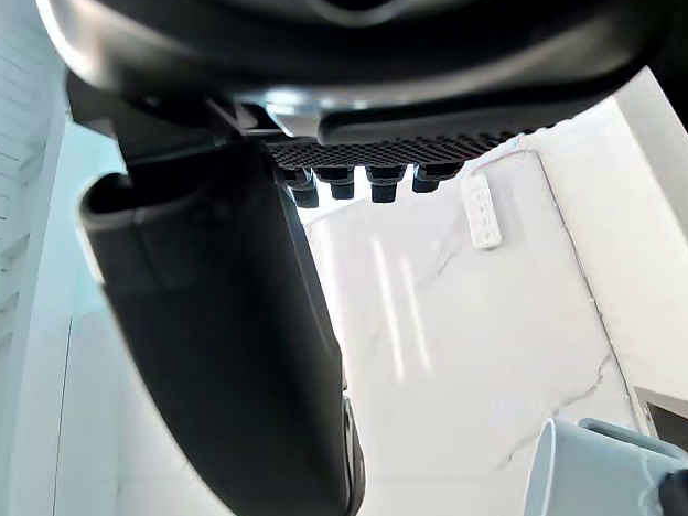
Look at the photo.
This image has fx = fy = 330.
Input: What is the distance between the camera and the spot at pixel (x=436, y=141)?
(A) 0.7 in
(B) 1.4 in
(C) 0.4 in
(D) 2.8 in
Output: (D) 2.8 in
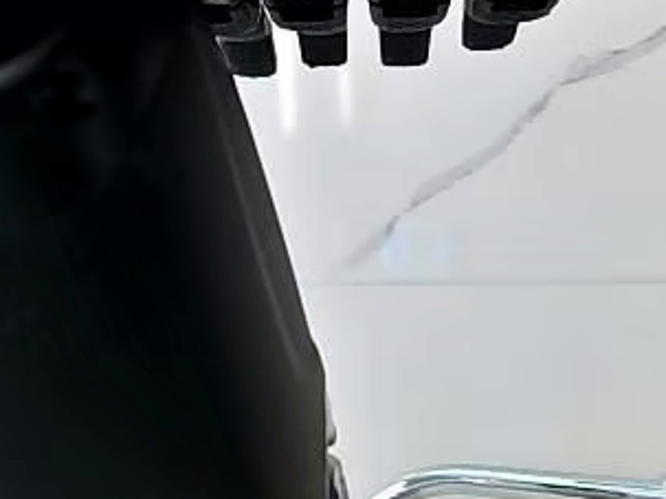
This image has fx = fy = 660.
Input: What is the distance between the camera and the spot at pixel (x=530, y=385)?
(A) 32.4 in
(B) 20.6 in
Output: (B) 20.6 in
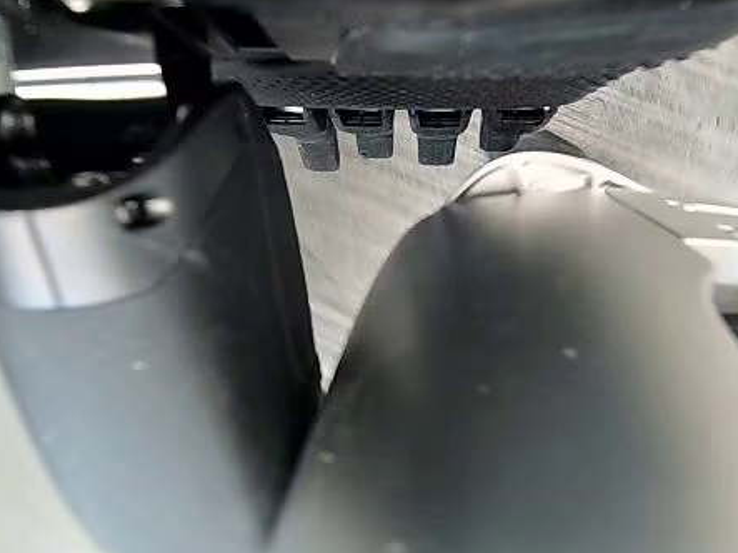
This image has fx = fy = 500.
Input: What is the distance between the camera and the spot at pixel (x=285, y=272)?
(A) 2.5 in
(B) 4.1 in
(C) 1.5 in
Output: (A) 2.5 in
